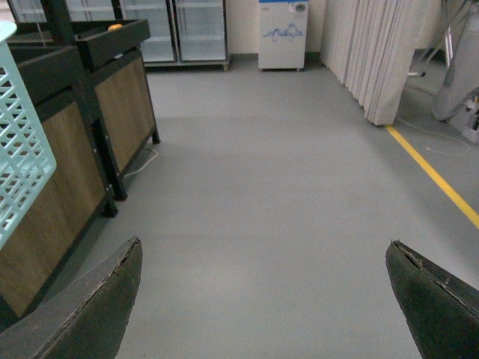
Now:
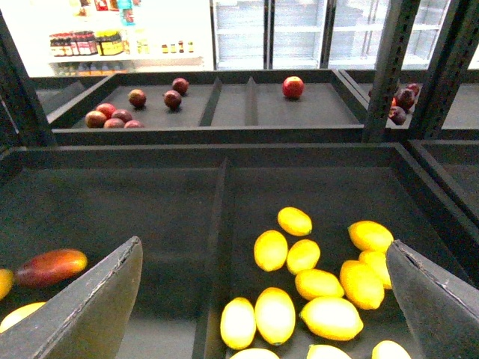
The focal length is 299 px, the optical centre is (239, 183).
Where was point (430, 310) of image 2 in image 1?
on the gripper
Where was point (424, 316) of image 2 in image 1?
on the gripper
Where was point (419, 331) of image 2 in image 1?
on the gripper
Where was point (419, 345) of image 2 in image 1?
on the gripper
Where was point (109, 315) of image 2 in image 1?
on the gripper
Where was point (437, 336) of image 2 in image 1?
on the gripper
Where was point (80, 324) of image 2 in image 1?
on the gripper
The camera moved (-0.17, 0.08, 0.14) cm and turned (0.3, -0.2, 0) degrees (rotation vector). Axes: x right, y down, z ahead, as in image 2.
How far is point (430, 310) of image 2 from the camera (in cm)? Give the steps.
Same point in image 1: it moves with the camera, so can't triangulate
Estimated depth ≈ 8.0 cm
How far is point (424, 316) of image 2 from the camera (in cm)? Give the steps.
Same point in image 1: it moves with the camera, so can't triangulate
Estimated depth ≈ 8.2 cm
